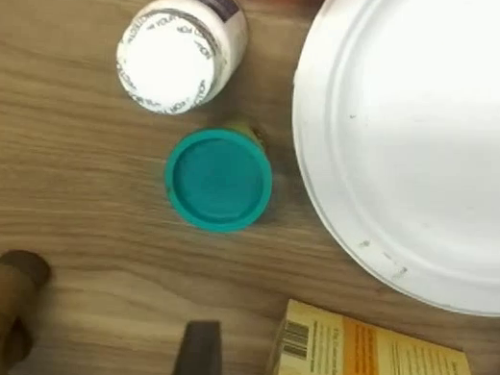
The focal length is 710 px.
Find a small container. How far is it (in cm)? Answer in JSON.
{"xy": [218, 166], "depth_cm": 32.9}
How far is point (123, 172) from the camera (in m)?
0.390
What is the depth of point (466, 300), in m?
0.385
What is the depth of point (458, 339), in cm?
41.7
